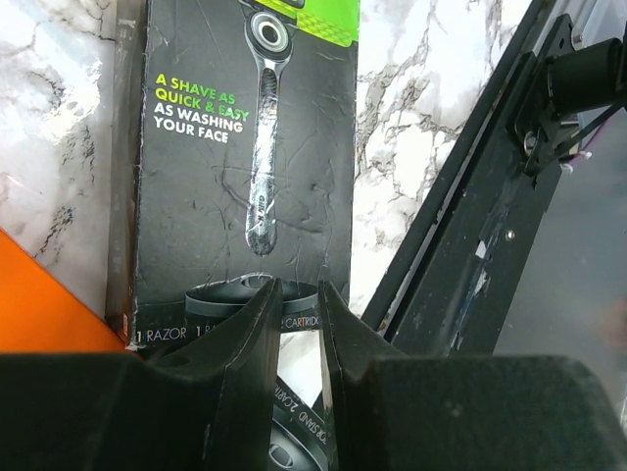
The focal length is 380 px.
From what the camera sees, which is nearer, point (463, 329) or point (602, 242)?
point (463, 329)

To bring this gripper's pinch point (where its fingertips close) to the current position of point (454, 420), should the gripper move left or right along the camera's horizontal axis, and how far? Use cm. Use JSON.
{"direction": "right", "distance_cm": 1.7}

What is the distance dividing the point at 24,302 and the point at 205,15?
0.400 ft

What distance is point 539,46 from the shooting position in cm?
41.5

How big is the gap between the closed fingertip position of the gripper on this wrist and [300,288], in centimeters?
1.6

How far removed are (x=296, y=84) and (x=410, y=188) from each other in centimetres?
15.1

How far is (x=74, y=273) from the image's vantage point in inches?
6.37

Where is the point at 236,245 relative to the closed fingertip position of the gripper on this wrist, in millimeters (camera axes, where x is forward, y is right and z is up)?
(-1, -24, 17)

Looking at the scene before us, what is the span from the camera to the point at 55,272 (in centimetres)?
15.8

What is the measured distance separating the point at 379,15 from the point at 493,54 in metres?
0.153

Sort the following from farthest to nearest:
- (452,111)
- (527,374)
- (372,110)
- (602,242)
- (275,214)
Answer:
(602,242) > (452,111) > (372,110) > (275,214) > (527,374)

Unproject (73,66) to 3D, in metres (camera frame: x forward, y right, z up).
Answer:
(0.161, -0.103, 0.074)

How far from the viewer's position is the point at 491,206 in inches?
14.11

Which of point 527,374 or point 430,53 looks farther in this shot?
point 430,53

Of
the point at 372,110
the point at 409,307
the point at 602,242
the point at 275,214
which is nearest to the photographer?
the point at 275,214

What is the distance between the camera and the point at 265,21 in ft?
0.513

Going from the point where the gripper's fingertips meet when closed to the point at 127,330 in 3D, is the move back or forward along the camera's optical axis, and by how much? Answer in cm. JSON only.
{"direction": "back", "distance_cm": 2.3}

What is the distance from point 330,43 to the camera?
177 millimetres

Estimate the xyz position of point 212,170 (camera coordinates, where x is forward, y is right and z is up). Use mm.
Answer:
(143, -39, 26)

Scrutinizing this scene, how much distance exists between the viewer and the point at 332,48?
0.177 meters

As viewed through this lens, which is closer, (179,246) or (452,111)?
(179,246)

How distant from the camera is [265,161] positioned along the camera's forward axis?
156mm

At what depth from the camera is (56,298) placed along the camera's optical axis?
0.454 ft

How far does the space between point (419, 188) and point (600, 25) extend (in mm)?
454

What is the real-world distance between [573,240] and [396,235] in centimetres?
31.8

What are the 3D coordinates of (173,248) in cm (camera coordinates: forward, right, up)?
(13.4, -5.0, -0.3)

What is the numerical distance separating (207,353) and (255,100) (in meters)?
0.109
